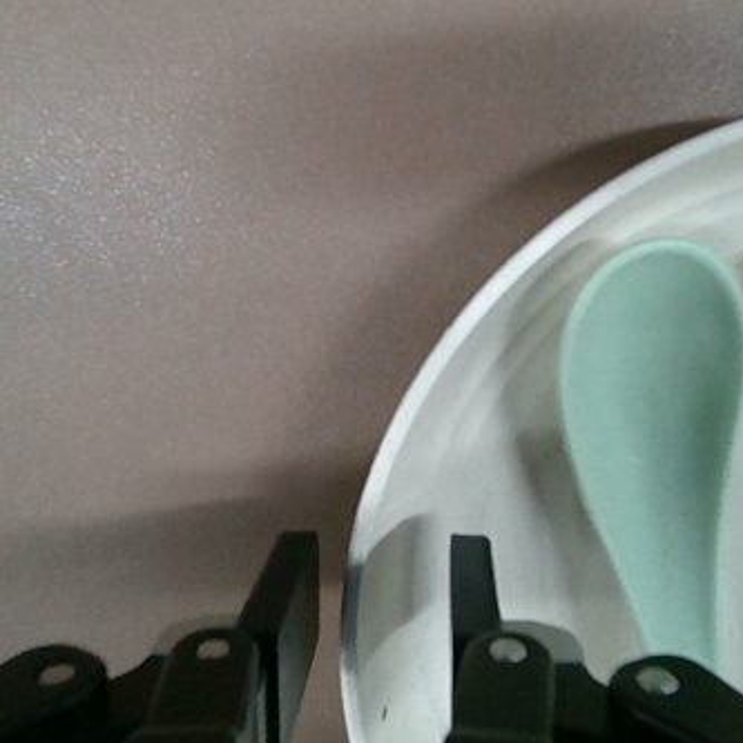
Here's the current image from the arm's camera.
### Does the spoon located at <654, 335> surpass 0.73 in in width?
yes

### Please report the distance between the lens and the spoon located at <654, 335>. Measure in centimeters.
16.0

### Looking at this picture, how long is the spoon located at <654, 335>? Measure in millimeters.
72

